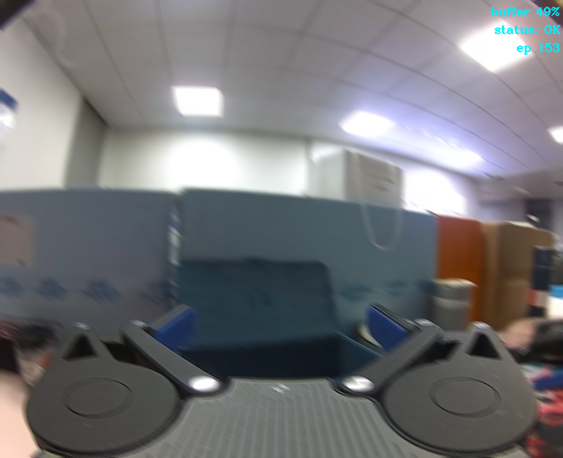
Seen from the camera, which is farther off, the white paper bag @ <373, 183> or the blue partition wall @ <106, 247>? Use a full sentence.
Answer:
Checking the white paper bag @ <373, 183> against the blue partition wall @ <106, 247>, the farther from the camera turns out to be the white paper bag.
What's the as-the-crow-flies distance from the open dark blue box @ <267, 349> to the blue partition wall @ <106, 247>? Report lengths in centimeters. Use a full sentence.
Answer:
Going straight from the open dark blue box @ <267, 349> to the blue partition wall @ <106, 247> covers 24.5 centimetres.
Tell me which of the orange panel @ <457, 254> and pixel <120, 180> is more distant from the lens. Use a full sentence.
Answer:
In terms of distance to the camera, between the orange panel @ <457, 254> and pixel <120, 180> the larger belongs to pixel <120, 180>.
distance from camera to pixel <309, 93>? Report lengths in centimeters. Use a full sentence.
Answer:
From the lens, pixel <309, 93> is about 270.5 centimetres away.
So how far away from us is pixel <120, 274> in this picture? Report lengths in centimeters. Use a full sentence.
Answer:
The range from the camera to pixel <120, 274> is 29.8 centimetres.
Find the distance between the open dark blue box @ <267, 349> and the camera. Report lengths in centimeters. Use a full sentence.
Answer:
Looking through the camera, the open dark blue box @ <267, 349> is about 29.2 centimetres away.
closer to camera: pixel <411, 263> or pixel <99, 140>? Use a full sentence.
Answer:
In the depth comparison of pixel <411, 263> and pixel <99, 140>, the closer one is pixel <411, 263>.
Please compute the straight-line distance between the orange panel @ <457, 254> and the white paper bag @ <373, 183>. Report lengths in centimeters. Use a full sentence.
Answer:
In the real scene, the orange panel @ <457, 254> and the white paper bag @ <373, 183> are separated by 30.0 centimetres, point to point.
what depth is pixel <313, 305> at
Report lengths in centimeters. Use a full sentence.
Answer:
From the lens, pixel <313, 305> is about 33.5 centimetres away.
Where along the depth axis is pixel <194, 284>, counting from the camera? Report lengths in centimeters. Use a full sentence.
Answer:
The z-distance from the camera to pixel <194, 284> is 29.2 centimetres.
